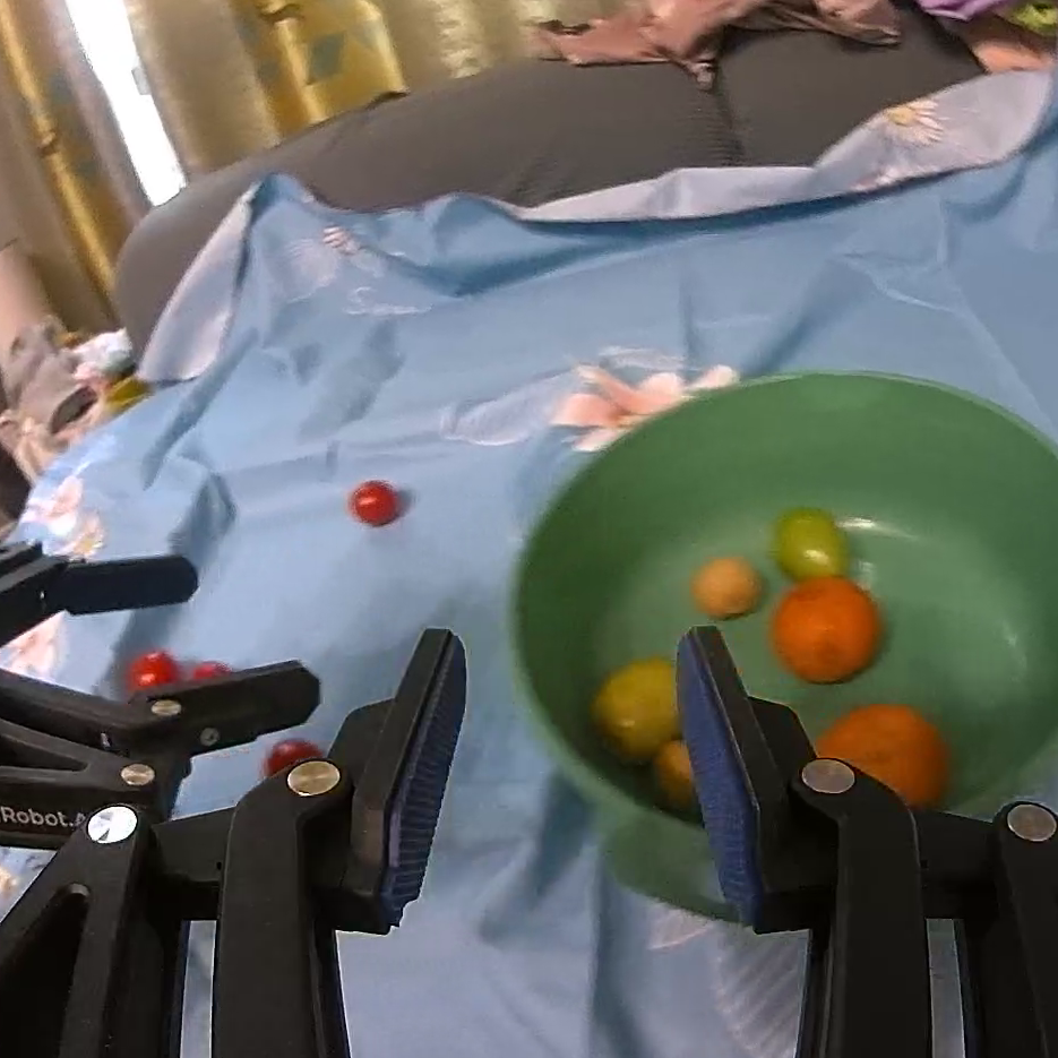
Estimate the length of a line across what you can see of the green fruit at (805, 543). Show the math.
Physical span ≈ 3.1 cm
Edges: (771, 546), (846, 540)
Span in the image = sqrt((846 - 771)^2 + (546 - 540)^2) = 75 px
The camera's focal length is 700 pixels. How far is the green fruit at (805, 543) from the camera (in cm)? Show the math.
Distance from the camera = focal length * physical span / span in the image = 700 * 3.1 / 75 = 28.9 cm
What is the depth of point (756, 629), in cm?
27.4
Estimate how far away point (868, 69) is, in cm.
54.4
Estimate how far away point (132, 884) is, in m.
0.052
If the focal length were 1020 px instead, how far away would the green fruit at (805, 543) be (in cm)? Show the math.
Distance from the camera = focal length * physical span / span in the image = 1020 * 3.1 / 75 = 42.2 cm
